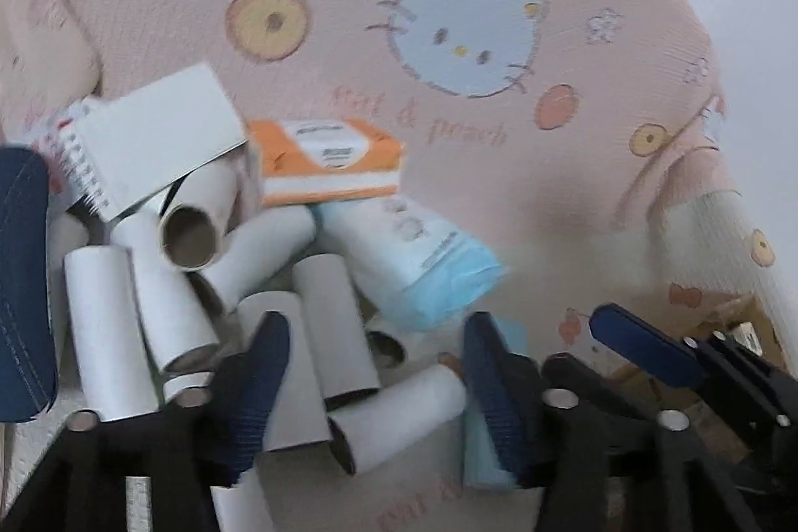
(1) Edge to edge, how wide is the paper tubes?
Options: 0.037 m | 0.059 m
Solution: 0.037 m
